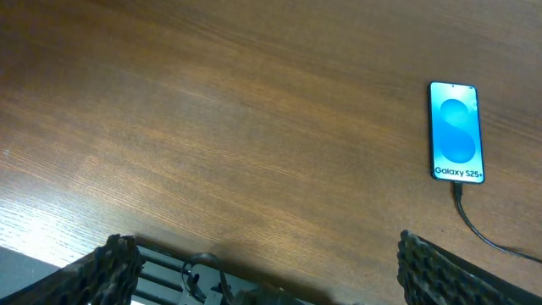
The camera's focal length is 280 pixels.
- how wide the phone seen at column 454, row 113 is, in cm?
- 7.9 centimetres
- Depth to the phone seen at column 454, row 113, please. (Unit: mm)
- 421 millimetres
